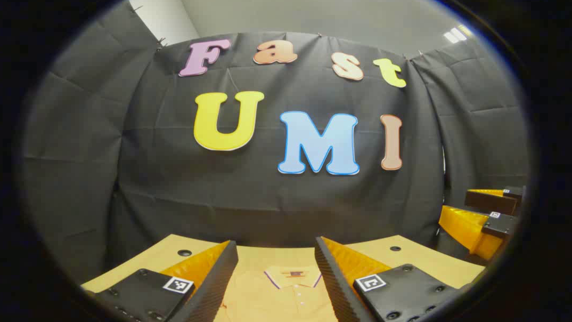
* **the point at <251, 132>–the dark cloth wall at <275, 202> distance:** 15.2 in
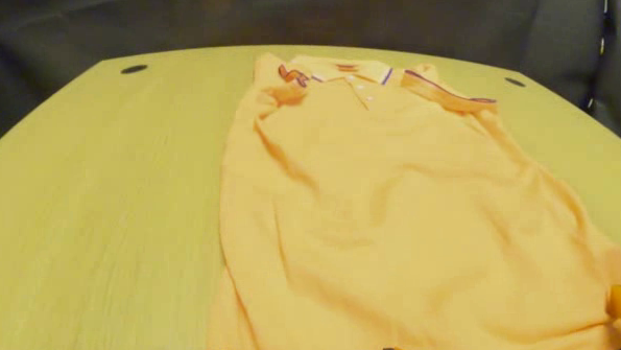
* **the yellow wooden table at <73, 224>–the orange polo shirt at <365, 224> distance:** 9.2 in
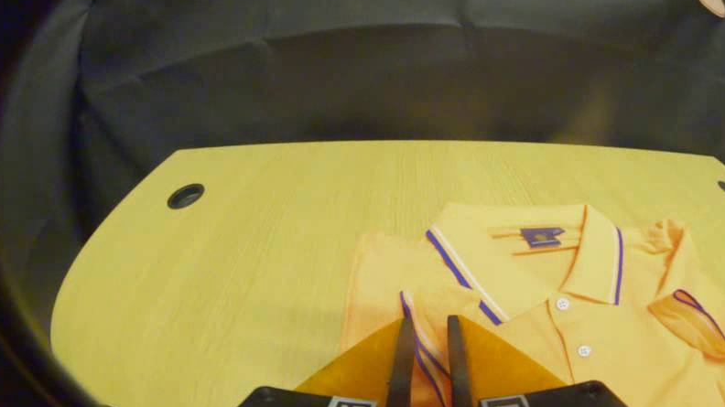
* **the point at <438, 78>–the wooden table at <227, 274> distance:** 15.5 in
